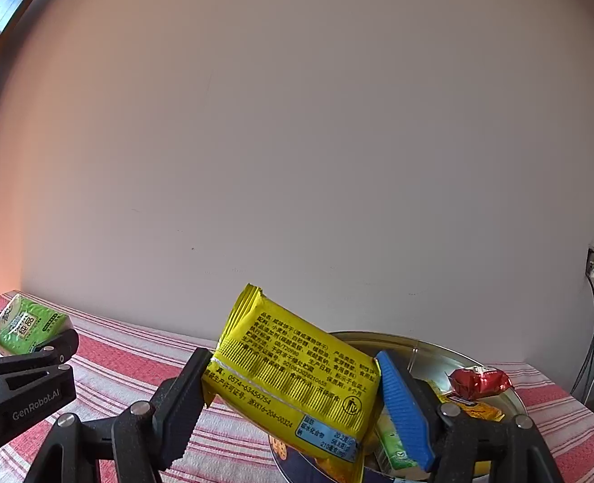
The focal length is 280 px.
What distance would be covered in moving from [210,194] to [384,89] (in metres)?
0.331

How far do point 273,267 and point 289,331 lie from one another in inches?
12.11

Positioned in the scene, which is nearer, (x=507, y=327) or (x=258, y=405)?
(x=258, y=405)

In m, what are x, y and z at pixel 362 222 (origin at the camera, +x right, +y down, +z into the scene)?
(0.099, -0.029, 0.410)

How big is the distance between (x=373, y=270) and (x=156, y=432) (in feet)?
1.283

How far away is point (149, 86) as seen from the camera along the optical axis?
40.2 cm

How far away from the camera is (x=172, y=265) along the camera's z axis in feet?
1.356

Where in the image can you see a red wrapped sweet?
[480, 381]

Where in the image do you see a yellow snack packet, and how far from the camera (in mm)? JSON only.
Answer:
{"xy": [295, 379], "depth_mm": 93}

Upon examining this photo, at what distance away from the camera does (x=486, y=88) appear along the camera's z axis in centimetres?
38.9

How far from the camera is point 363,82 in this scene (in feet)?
1.300

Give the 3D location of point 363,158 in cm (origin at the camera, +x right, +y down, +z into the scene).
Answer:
(10.1, -12.9, 40.5)

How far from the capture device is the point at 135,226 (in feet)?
1.351

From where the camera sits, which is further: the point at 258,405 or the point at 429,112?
the point at 429,112

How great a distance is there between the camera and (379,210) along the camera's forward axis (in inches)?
16.11

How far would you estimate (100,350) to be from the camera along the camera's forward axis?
330 millimetres

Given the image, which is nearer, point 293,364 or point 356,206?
point 293,364

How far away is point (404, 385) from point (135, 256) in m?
0.456

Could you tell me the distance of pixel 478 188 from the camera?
0.406 m
